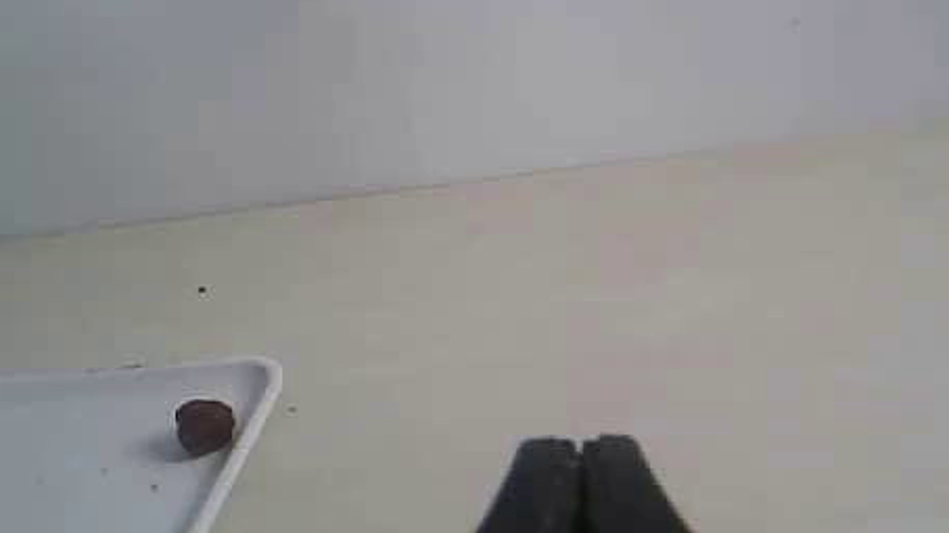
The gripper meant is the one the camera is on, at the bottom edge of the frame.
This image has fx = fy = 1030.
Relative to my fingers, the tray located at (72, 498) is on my left.
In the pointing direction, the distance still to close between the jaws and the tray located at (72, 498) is 285 millimetres.
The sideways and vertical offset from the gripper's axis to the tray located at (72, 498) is 212 millimetres to the left and 196 millimetres down.
